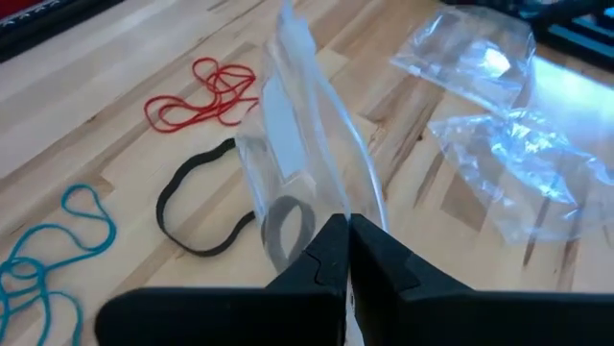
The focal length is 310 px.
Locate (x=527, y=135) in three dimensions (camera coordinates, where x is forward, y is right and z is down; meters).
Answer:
(0.367, 0.260, -0.049)

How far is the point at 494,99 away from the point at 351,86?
0.606ft

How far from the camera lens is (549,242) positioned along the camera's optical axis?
0.298 metres

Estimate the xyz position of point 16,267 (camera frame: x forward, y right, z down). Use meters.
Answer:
(0.244, -0.232, 0.073)

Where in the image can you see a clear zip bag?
(297, 135)

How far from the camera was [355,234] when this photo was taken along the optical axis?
88 millimetres

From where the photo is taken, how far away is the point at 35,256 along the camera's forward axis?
9.83 inches

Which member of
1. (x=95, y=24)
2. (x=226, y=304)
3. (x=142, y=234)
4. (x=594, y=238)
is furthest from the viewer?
(x=95, y=24)

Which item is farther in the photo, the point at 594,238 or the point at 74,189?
the point at 594,238

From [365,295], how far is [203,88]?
1.125ft

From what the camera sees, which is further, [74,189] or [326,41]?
[326,41]

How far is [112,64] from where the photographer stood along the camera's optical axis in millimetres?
368

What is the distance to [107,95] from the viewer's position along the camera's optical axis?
34.3 centimetres

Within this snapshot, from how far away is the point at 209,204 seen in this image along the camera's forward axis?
287 mm

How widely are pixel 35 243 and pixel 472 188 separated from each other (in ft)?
1.327

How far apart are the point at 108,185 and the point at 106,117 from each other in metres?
0.087

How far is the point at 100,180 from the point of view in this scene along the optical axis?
0.290 m

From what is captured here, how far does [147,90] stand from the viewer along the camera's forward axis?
0.351 meters
